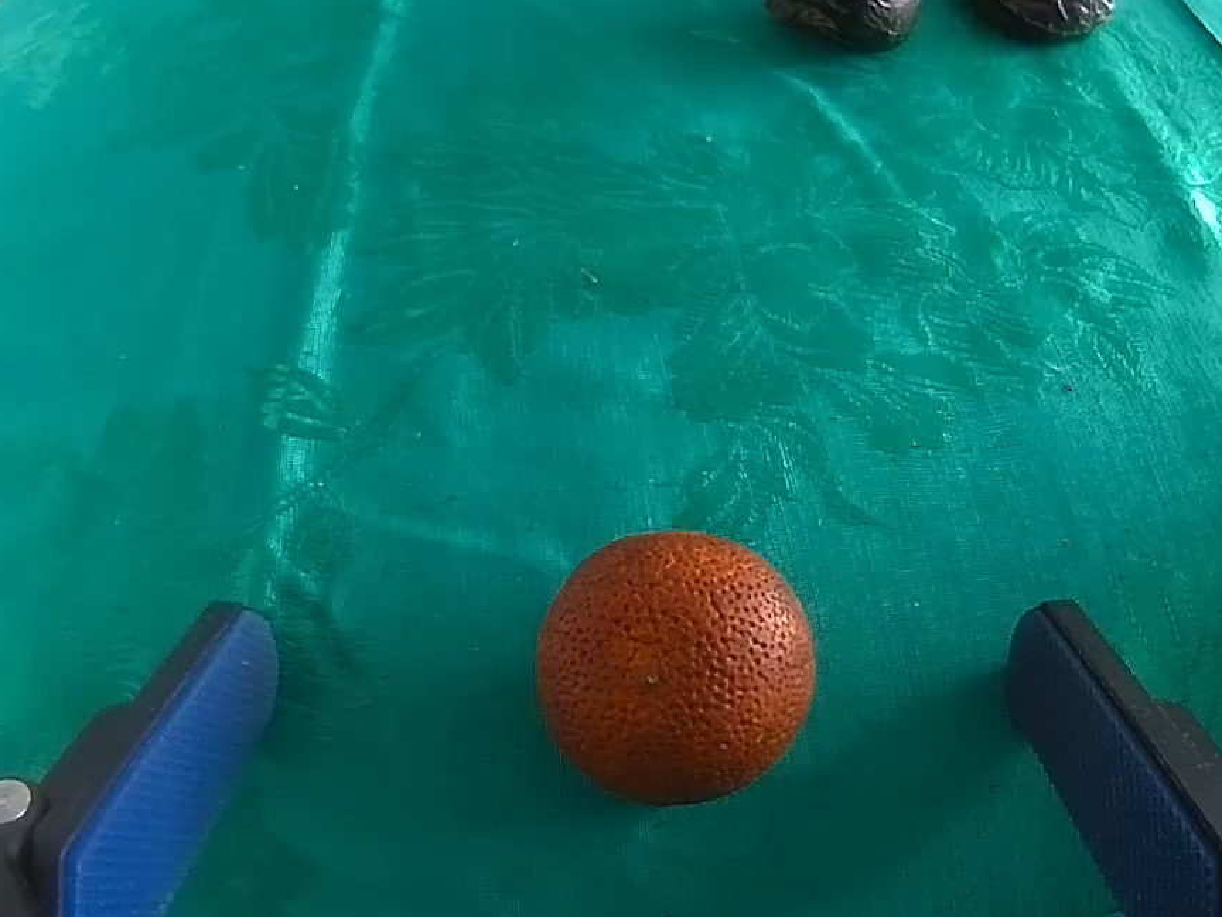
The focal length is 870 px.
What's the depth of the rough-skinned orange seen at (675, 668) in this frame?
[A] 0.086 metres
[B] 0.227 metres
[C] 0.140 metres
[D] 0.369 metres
A
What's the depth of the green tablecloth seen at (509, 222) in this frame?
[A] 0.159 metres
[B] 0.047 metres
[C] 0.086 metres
A
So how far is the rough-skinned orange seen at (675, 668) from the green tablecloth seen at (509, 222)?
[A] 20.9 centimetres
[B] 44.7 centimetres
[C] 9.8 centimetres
C
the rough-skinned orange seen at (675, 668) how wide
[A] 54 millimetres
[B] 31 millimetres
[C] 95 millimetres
B
